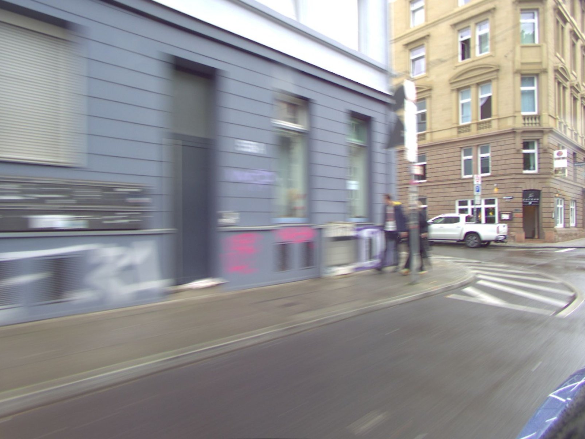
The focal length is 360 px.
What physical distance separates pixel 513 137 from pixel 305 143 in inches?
765

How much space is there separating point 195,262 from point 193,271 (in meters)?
0.16

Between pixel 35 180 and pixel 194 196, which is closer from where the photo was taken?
pixel 35 180

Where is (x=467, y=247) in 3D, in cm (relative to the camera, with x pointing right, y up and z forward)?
(887, -139, 1915)

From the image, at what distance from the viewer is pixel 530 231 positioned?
24772mm

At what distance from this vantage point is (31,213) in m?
4.41

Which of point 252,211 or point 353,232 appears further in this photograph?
point 353,232

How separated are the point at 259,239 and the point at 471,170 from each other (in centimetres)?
2180

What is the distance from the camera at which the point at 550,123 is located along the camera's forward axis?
22257 millimetres

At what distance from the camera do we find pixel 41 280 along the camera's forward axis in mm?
4845

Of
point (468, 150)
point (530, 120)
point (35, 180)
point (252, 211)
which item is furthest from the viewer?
point (468, 150)

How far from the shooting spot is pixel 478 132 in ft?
78.0

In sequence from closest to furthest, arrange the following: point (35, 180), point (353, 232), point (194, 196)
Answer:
point (35, 180)
point (194, 196)
point (353, 232)

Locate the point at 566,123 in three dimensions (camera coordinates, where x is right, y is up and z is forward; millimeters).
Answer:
(17257, 5884, 24076)

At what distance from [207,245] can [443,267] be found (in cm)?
660

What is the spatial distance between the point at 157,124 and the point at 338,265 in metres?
4.72

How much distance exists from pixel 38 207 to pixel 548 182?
84.3ft

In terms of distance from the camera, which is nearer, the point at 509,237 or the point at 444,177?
the point at 509,237

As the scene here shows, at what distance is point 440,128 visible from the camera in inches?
1011

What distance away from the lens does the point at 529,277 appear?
31.7ft

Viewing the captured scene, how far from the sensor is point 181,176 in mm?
6203

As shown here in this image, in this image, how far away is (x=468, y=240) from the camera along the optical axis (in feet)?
66.0

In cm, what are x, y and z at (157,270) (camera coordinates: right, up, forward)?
(-213, -77, 559)
